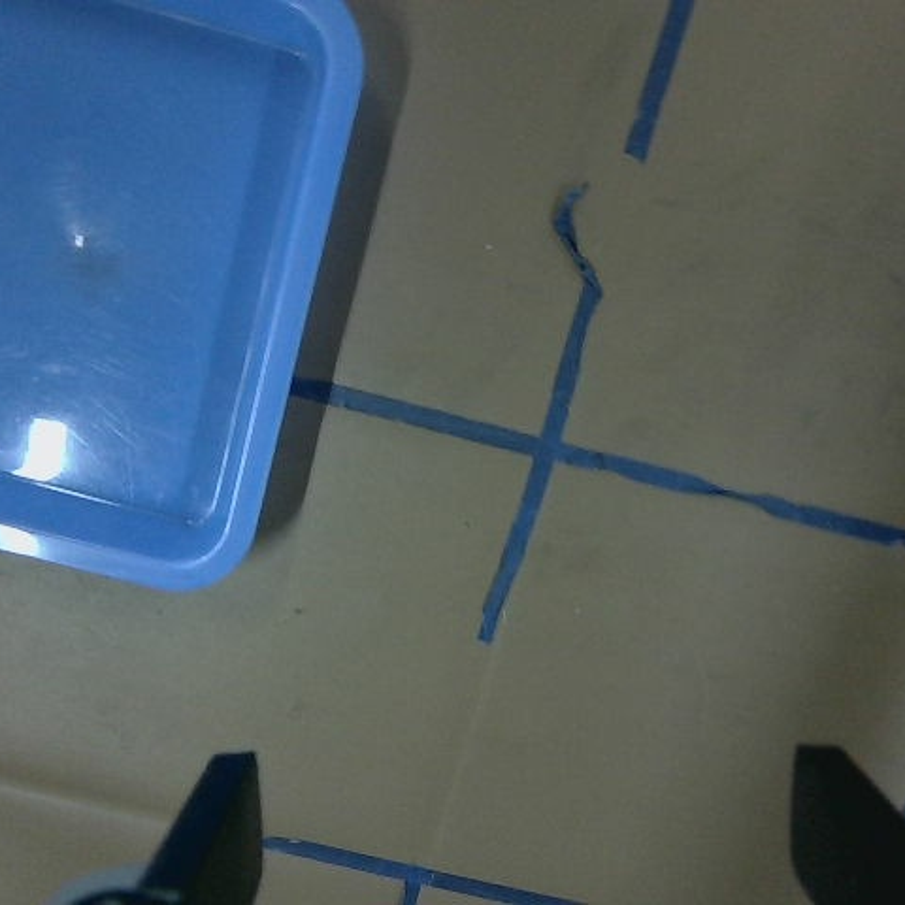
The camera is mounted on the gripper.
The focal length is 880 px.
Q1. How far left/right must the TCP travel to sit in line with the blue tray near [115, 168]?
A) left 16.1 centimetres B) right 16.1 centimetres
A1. A) left 16.1 centimetres

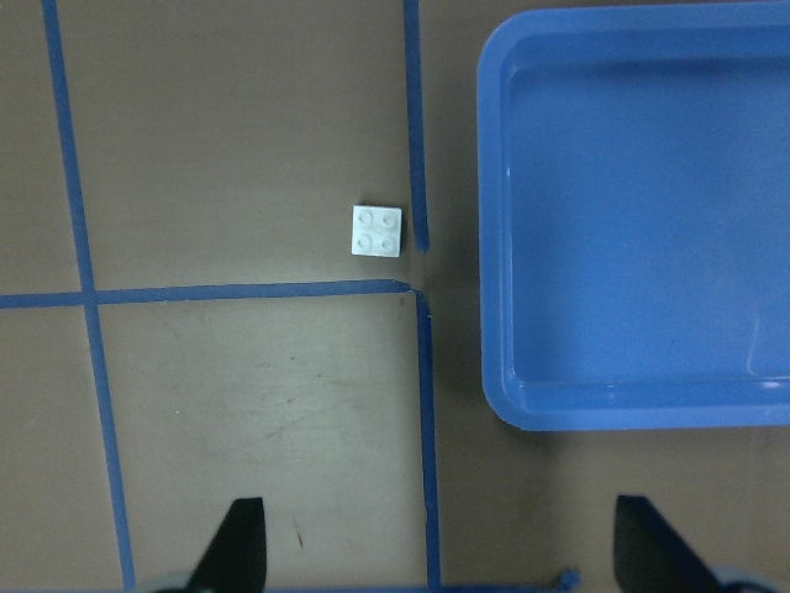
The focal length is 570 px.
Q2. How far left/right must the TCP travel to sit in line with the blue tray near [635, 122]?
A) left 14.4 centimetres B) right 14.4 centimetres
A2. B) right 14.4 centimetres

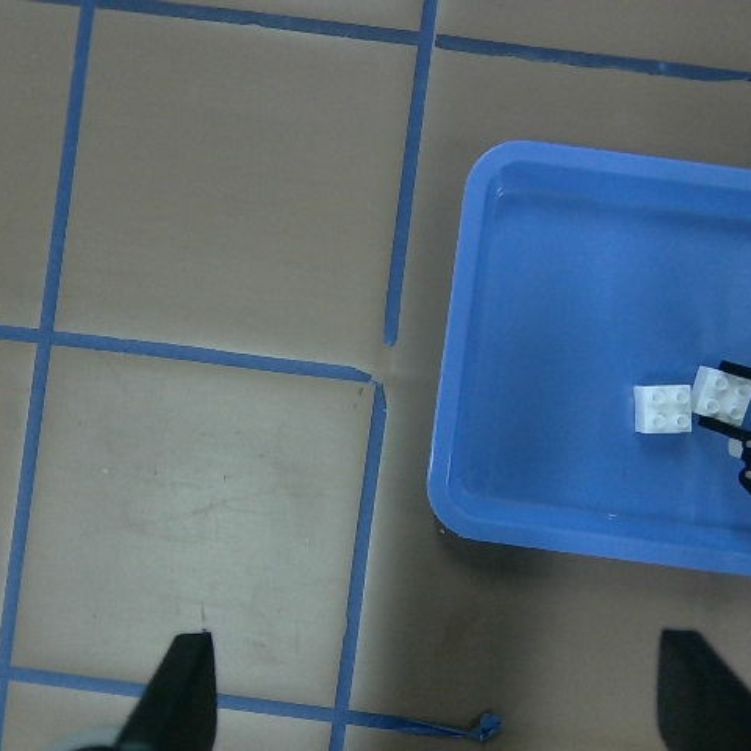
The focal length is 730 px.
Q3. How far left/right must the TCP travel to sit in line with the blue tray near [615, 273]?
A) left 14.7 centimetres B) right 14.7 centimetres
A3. B) right 14.7 centimetres

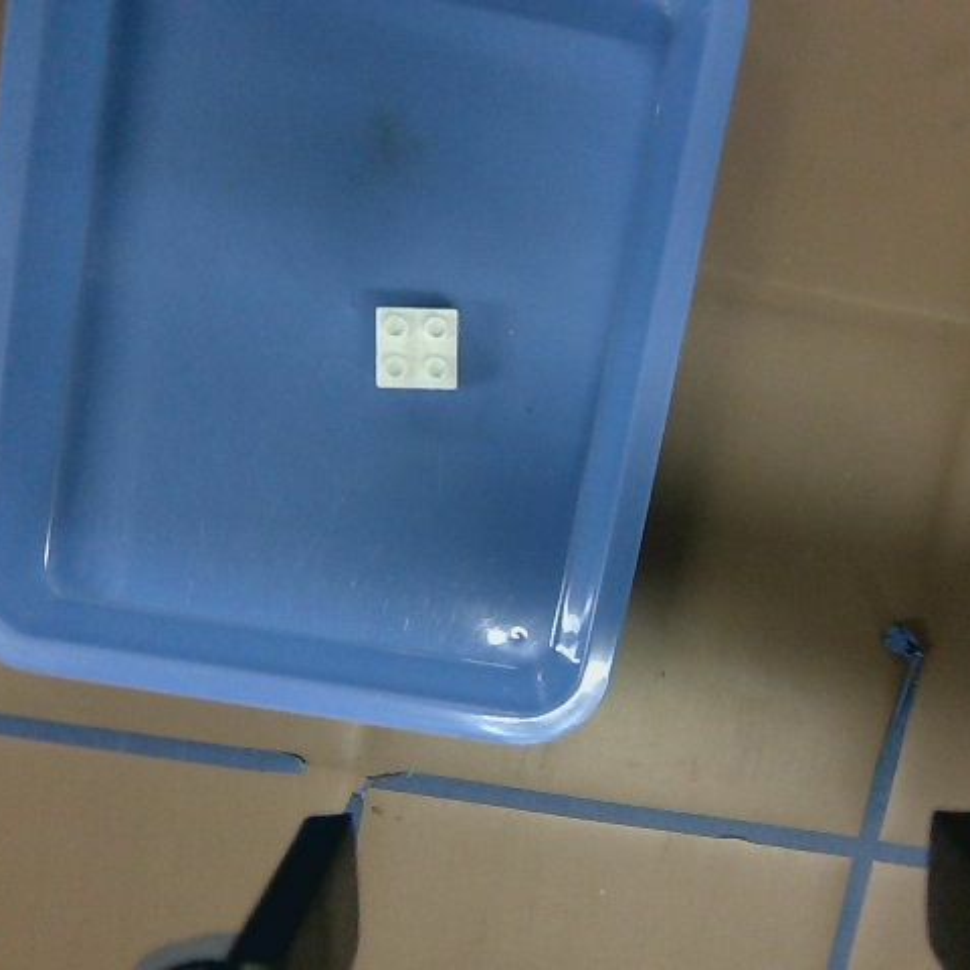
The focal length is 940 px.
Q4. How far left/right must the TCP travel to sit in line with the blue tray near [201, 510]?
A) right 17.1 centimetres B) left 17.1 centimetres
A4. B) left 17.1 centimetres

